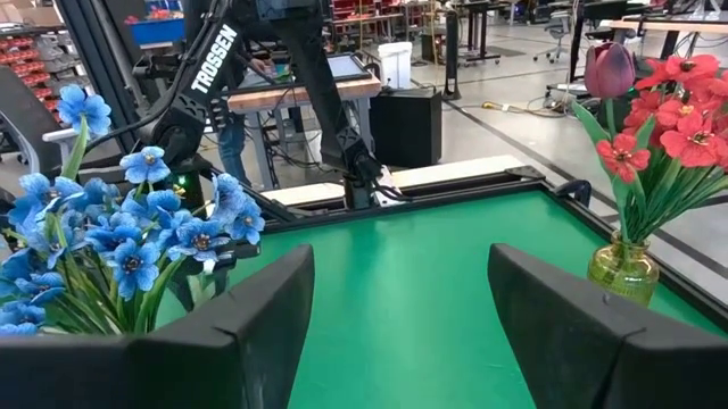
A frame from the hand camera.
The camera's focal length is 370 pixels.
fingertip distance (the dark rosebud): 29 cm
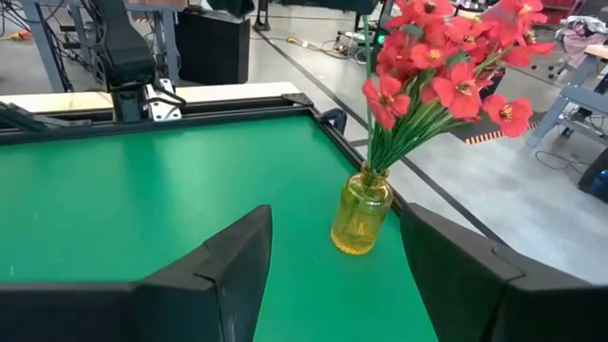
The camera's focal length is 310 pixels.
fingertip distance (the yellow vase): 29 cm
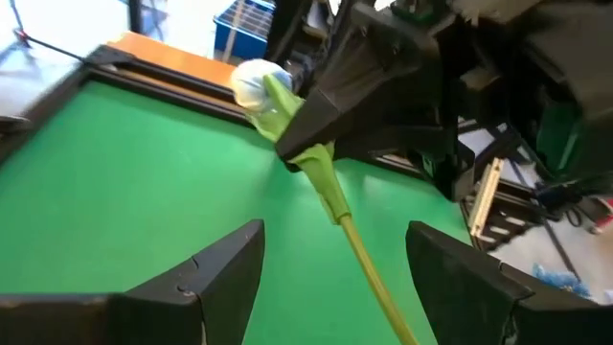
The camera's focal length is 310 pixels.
fingertip distance (the blossom at pixel (255, 85)): 10 cm
